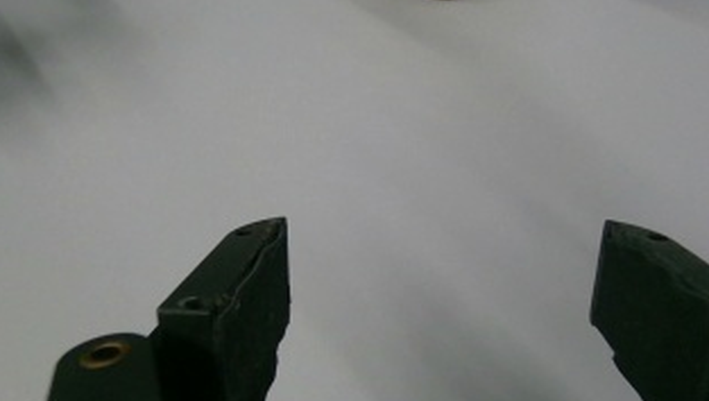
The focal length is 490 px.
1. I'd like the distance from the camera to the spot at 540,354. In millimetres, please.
155 millimetres
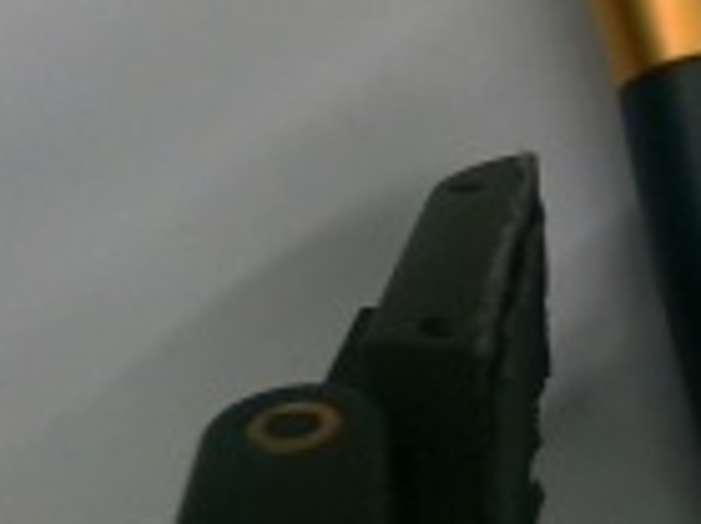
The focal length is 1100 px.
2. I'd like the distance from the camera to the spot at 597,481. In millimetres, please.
117 millimetres
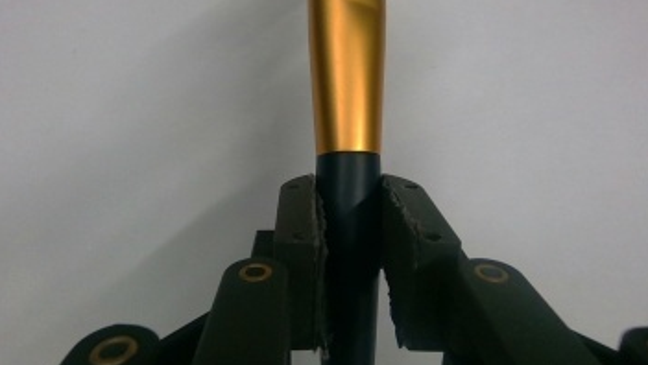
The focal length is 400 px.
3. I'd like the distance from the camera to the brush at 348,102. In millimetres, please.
91 millimetres
